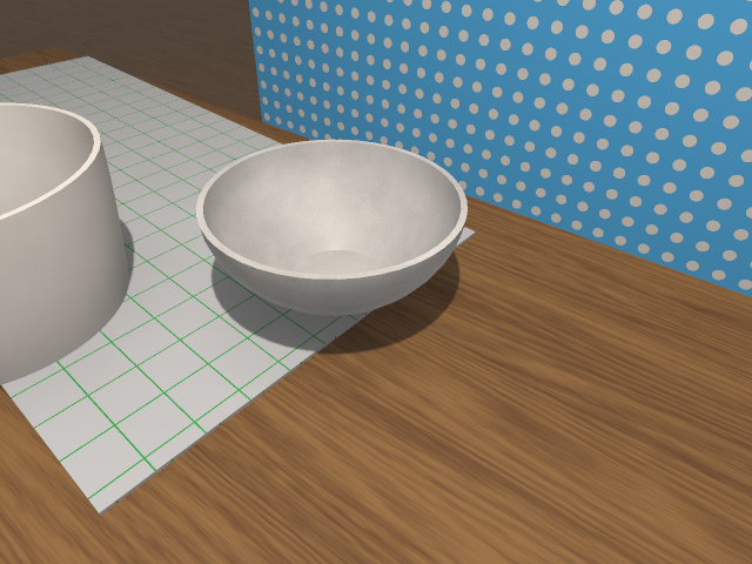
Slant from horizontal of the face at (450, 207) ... 75 deg
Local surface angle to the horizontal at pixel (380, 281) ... 84 deg
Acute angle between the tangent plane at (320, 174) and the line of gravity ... 27 deg
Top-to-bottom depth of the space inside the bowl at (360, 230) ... 4.9 centimetres
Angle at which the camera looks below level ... 39 deg
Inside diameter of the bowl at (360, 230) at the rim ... 11.9 centimetres
